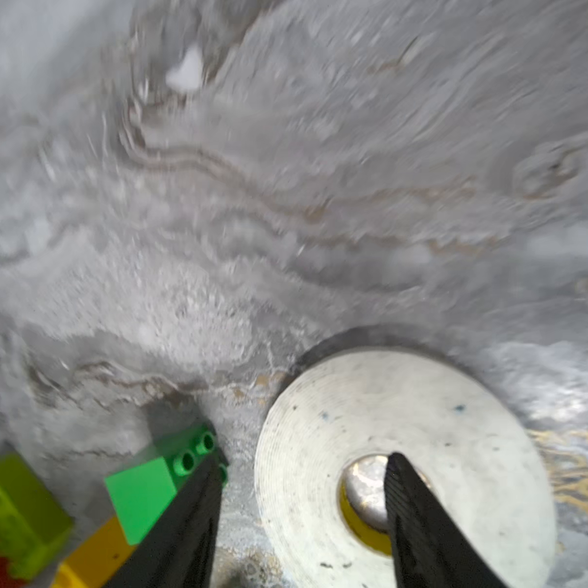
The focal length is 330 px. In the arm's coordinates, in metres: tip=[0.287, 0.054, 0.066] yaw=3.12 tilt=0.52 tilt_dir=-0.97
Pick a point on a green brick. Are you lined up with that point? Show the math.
Green brick: at (150, 483)
Spot straight below the gripper: (342, 411)
Gap right in the picture ~ -0.082 m
Gap up in the picture ~ -0.034 m
Picture right, in the arm's axes = (cos(yaw), sin(yaw)) = (cos(3.12), sin(3.12)) = (-1.000, 0.022)
Picture up, in the arm's axes = (-sin(yaw), cos(yaw)) = (-0.022, -1.000)
Move = gap right * picture right + gap up * picture up = -0.082 * (-1.000, 0.022) + (-0.034) * (-0.022, -1.000) = (0.083, 0.032) m
New position = tip + move = (0.287, 0.054) + (0.083, 0.032) = (0.370, 0.086) m
Distance to move = sqrt(0.083**2 + 0.032**2) = 0.089 m
Lined up (within 0.02 m)? 0.089 >= 0.02, so no
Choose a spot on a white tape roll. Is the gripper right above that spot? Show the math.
White tape roll: at (408, 406)
Spot straight below the gripper: (342, 411)
Gap right in the picture ~ 0.026 m
Gap up in the picture ~ 0.006 m
Picture right, in the arm's axes = (cos(yaw), sin(yaw)) = (cos(3.12), sin(3.12)) = (-1.000, 0.022)
Picture up, in the arm's axes = (-sin(yaw), cos(yaw)) = (-0.022, -1.000)
Move = gap right * picture right + gap up * picture up = 0.026 * (-1.000, 0.022) + 0.006 * (-0.022, -1.000) = (-0.026, -0.005) m
New position = tip + move = (0.287, 0.054) + (-0.026, -0.005) = (0.261, 0.049) m
Distance to move = sqrt((-0.026)**2 + (-0.005)**2) = 0.026 m
Lined up (within 0.02 m)? 0.026 >= 0.02, so no
